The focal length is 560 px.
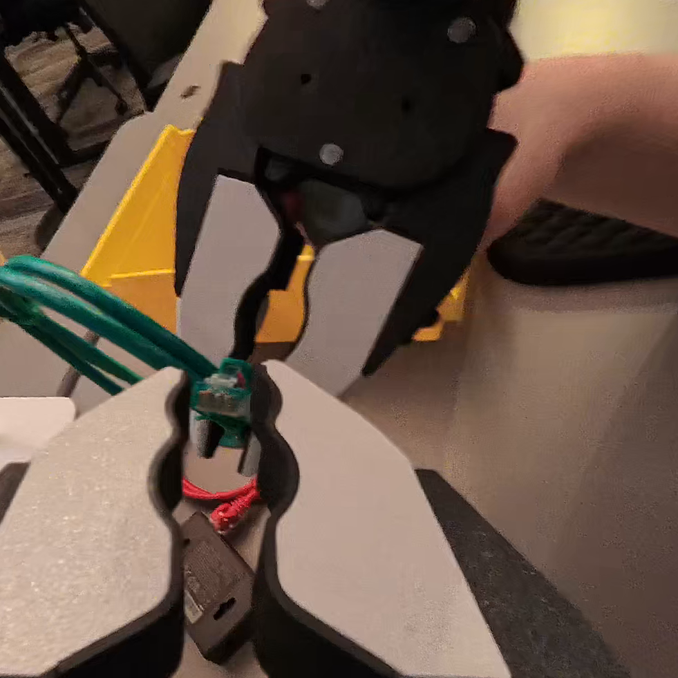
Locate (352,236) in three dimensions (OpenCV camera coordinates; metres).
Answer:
(0.001, -0.029, 0.172)

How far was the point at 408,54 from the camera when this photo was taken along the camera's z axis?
0.166 metres

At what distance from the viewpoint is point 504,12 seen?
167mm

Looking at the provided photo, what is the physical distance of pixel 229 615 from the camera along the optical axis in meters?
0.309

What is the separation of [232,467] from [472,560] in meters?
0.349

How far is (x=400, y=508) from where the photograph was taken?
0.287 ft

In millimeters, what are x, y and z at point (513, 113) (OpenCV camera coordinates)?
(57, -77, 226)

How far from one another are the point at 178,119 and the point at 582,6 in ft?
1.686

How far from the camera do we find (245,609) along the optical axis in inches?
12.14

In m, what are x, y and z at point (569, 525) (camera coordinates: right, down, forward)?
(0.122, 0.106, 0.328)

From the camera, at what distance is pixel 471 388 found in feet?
1.316

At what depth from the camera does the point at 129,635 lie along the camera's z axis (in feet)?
0.195

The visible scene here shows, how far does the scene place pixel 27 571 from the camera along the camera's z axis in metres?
0.064

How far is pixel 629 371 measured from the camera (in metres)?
0.381
